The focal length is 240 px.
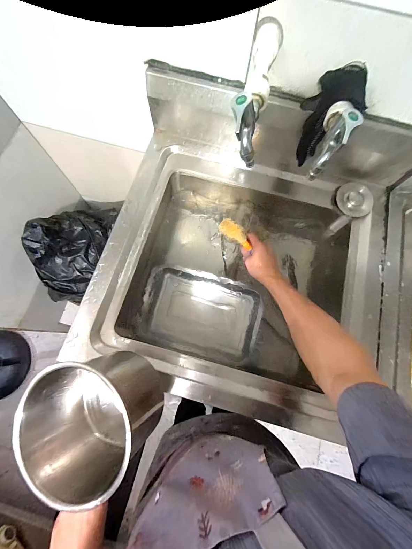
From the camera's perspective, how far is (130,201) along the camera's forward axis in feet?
1.784

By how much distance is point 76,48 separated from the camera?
771 millimetres

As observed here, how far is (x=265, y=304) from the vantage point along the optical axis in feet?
2.016

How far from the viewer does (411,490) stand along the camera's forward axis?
0.191 metres

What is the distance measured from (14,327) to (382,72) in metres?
1.316

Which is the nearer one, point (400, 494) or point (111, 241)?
point (400, 494)

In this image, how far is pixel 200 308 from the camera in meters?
0.647

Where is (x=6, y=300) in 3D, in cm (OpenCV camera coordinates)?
(-76.7, 9.9, 90.5)

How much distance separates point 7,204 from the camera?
82.5 cm

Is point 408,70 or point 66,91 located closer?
point 408,70

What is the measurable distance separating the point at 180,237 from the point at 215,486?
51.5 cm

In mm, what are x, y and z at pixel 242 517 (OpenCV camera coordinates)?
(35, 237, 229)

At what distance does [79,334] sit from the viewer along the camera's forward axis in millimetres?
459

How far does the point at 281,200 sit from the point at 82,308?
21.38 inches

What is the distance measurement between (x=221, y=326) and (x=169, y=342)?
143mm

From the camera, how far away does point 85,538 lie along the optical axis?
1.021ft

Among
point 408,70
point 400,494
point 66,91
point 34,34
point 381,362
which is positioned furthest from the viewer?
point 66,91

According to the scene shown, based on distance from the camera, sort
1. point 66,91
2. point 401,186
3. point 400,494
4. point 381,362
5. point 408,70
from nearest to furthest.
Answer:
point 400,494 → point 408,70 → point 381,362 → point 401,186 → point 66,91

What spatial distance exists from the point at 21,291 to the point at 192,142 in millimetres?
900

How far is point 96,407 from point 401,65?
0.725m

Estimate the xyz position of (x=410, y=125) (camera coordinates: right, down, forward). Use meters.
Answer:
(0.396, -0.288, 0.454)

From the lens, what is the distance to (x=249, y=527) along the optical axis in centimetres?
21.6

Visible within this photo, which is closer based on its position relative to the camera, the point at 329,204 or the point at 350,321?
the point at 350,321
